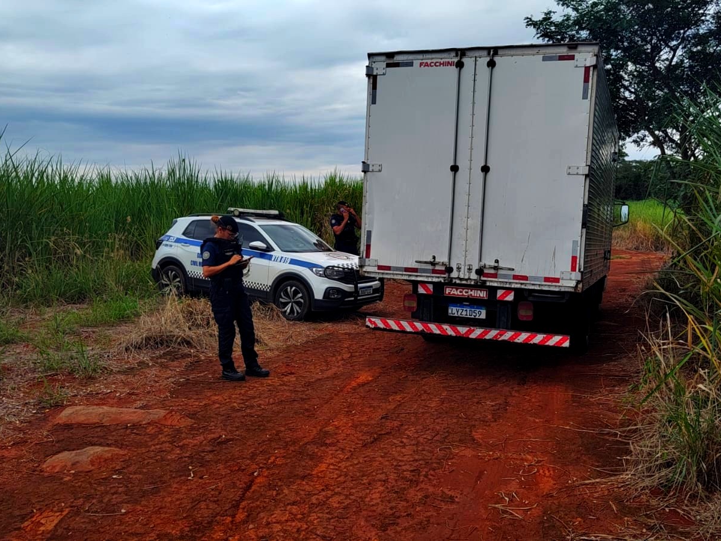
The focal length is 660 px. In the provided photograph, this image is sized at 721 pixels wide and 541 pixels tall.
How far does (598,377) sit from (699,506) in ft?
11.9

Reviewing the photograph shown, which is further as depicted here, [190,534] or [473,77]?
[473,77]

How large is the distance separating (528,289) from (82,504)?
4724 mm

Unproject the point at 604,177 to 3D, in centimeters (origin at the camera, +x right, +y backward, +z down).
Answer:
(332, -877, -126)

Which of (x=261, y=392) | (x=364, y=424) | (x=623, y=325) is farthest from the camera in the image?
(x=623, y=325)

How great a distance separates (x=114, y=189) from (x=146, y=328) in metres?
7.81

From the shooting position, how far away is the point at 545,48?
6.70 metres

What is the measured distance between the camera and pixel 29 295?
10659 mm

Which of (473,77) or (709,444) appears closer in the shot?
(709,444)

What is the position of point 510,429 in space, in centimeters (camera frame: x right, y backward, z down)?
(125, -543, 132)

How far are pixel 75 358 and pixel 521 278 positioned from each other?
4905 mm

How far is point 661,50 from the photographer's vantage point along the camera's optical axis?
62.0 ft

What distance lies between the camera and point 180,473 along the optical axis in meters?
4.50

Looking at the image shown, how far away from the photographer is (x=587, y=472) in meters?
4.39

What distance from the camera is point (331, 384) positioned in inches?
275

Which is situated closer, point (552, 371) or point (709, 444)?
point (709, 444)

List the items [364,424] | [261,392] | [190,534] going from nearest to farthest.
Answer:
1. [190,534]
2. [364,424]
3. [261,392]

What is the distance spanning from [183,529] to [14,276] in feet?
29.3

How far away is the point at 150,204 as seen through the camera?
50.0 feet

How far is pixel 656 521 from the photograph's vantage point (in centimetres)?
356

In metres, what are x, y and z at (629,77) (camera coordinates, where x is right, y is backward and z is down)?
(8.15, -19.47, -5.84)

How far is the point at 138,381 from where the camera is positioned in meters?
6.94

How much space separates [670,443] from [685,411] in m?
0.23
